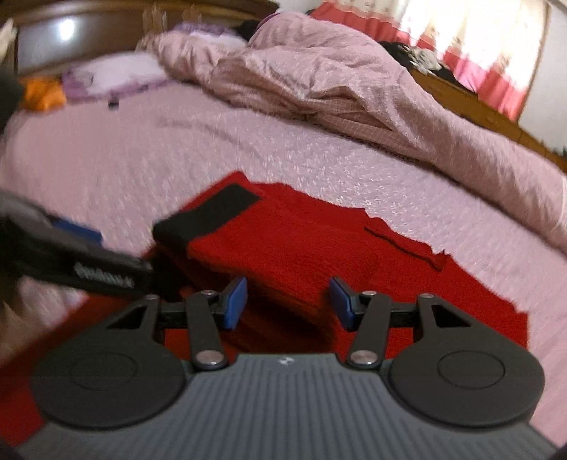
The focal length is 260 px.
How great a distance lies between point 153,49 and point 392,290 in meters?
1.189

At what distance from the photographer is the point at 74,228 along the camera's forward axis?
0.171 metres

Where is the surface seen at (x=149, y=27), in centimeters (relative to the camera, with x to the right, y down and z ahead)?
(-66.2, -92.1, 87.1)

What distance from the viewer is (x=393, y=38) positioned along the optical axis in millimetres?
1953

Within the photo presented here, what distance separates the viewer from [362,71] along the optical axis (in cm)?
91.1

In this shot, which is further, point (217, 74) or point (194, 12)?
point (194, 12)

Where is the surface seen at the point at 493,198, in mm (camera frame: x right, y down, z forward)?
(534, -55, 532)

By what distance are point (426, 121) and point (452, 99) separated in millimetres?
1769

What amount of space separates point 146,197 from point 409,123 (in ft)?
1.890

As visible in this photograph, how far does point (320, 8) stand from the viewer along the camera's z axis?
1.915m

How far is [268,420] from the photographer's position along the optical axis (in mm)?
38

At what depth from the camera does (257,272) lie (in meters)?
0.163

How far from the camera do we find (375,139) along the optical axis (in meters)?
0.597

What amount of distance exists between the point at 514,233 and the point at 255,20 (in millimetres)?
1735

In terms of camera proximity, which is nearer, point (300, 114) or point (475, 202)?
point (475, 202)

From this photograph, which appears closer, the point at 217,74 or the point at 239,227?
the point at 239,227

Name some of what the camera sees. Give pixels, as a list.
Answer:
- black band (209, 216)

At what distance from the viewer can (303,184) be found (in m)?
0.403
